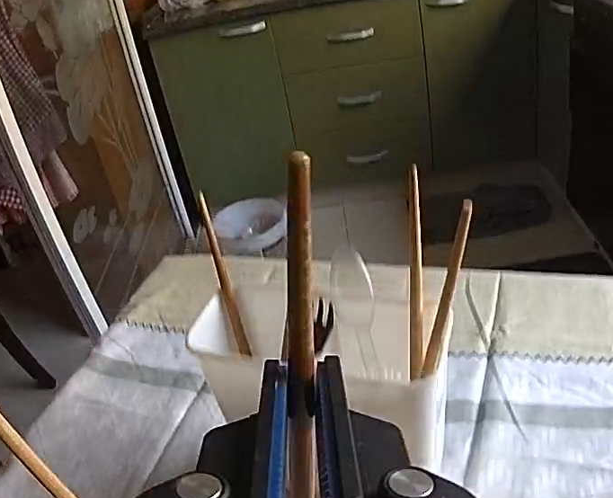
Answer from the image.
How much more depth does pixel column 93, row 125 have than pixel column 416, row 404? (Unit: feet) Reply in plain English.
Relative to pixel column 416, row 404, pixel column 93, row 125 is further back by 3.3 feet.
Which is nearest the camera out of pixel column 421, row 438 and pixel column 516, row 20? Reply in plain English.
Weighing pixel column 421, row 438 against pixel column 516, row 20 for camera distance, the nearer is pixel column 421, row 438.
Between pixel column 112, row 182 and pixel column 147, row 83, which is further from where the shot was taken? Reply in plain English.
Between pixel column 147, row 83 and pixel column 112, row 182, the object deeper in the scene is pixel column 147, row 83.
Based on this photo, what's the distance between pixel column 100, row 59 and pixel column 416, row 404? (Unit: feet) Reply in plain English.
Pixel column 100, row 59 and pixel column 416, row 404 are 4.5 feet apart.
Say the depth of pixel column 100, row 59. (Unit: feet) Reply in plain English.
Pixel column 100, row 59 has a depth from the camera of 4.4 feet.
